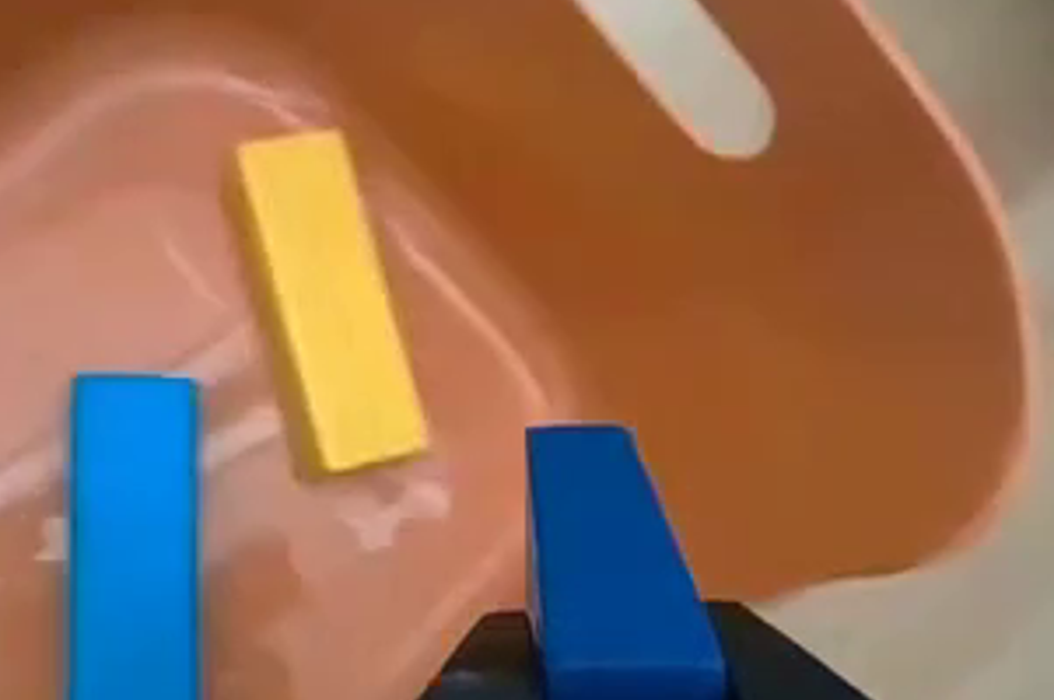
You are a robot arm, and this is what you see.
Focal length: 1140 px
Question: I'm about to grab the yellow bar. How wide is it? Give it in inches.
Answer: Probably around 1.1 in.

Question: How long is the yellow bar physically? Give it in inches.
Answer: That's around 2.8 in.

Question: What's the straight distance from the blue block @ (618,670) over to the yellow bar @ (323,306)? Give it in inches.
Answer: ~6.6 in

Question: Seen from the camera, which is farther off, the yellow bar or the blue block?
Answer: The yellow bar, by depth.

